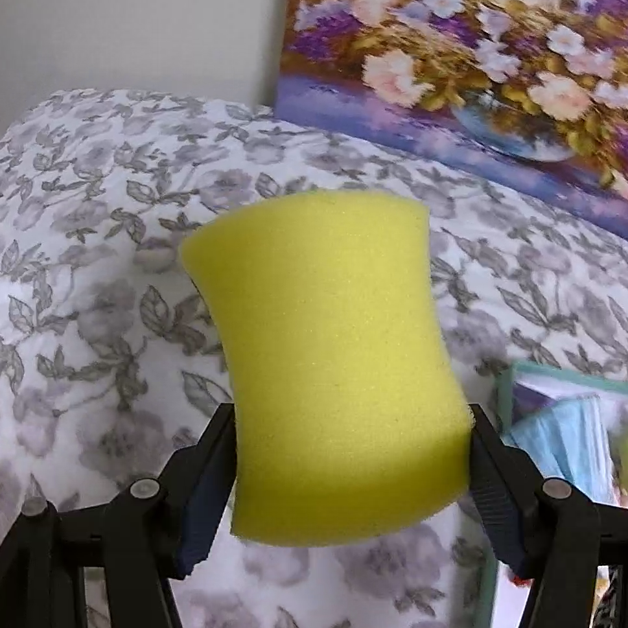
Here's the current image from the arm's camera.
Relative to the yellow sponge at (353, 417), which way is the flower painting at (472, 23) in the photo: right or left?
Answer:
right
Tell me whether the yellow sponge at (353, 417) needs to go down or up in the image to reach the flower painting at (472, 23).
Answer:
up
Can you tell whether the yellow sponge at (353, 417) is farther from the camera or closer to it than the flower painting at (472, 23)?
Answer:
closer
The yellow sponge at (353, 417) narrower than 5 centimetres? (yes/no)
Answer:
no
